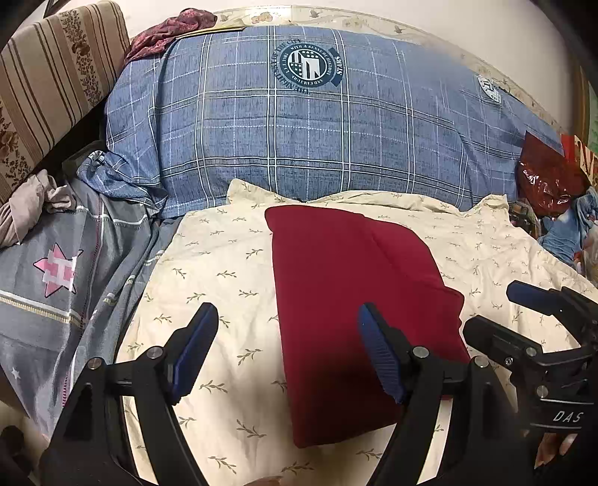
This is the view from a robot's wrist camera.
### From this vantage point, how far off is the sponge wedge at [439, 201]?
no sponge wedge in this image

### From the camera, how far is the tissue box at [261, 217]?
not in frame

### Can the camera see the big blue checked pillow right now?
yep

